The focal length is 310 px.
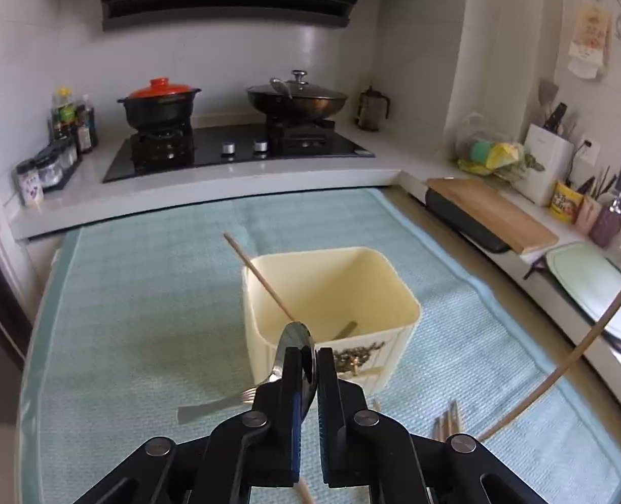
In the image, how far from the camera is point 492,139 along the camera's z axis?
0.844m

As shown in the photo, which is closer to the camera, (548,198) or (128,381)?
(128,381)

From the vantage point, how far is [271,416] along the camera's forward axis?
0.081m

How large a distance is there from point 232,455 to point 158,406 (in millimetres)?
307

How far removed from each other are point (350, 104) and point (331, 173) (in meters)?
0.692

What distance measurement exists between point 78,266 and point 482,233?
816mm

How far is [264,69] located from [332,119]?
37.1cm

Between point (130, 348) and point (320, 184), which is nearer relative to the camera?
point (130, 348)

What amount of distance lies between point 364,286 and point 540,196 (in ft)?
2.756

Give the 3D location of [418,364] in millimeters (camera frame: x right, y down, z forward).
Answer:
(145, 148, 382)

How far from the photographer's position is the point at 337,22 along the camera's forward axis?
0.959m

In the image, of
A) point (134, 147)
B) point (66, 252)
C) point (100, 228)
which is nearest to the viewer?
point (66, 252)

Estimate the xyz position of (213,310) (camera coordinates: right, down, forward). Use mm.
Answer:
(-140, 83, 431)

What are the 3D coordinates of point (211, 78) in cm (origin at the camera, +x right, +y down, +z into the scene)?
(-36.4, -66.0, 100.6)

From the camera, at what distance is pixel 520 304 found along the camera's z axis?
0.509m

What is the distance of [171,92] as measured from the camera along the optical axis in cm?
70.9

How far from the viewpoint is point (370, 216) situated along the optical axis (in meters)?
0.708

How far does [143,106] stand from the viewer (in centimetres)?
69.6

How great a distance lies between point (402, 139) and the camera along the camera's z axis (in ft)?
3.715

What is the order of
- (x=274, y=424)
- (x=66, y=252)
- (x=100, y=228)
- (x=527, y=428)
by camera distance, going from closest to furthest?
(x=274, y=424) < (x=527, y=428) < (x=66, y=252) < (x=100, y=228)

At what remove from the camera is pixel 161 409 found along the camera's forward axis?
0.961ft

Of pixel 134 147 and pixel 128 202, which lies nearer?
pixel 128 202

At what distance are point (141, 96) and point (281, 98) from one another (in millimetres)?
388
